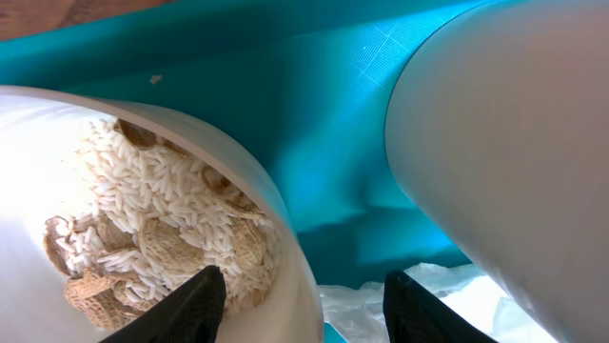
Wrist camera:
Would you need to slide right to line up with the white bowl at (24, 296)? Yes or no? No
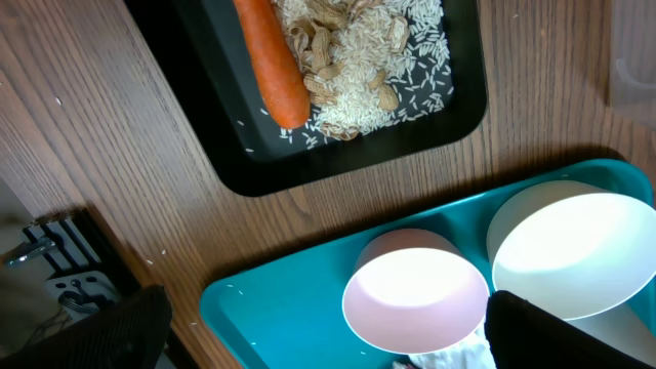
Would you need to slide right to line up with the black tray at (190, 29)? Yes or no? No
